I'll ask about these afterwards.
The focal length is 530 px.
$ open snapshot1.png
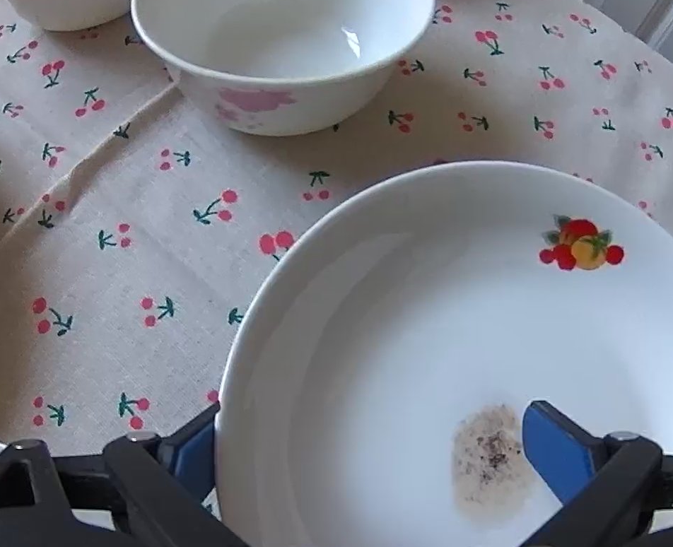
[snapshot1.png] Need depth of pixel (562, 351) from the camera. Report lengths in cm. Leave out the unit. 16.2
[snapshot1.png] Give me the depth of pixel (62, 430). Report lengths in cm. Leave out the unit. 15.3
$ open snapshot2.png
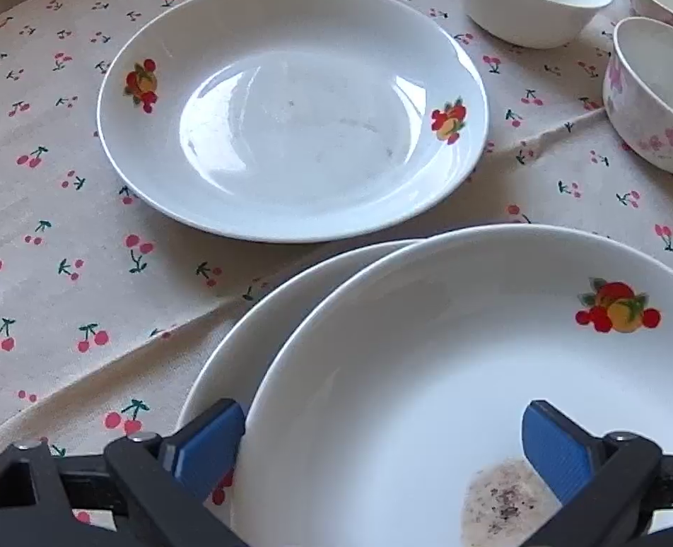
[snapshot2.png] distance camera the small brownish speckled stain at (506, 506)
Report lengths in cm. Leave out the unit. 14.4
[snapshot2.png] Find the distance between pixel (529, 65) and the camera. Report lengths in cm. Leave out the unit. 30.2
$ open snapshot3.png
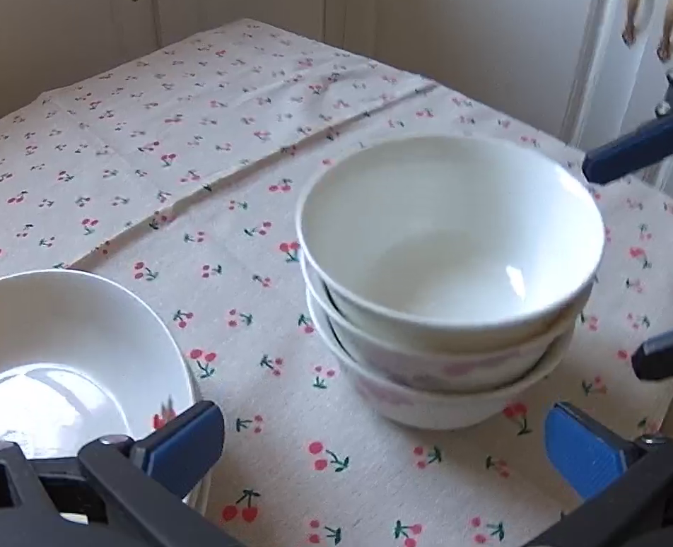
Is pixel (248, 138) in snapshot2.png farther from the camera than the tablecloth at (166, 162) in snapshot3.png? nope
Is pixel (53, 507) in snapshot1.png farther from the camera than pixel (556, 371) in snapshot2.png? nope
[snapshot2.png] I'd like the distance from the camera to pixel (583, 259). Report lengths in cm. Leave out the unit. 15.9
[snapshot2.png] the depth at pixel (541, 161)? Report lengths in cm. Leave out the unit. 25.5
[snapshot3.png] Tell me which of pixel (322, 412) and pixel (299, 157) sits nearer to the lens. pixel (322, 412)
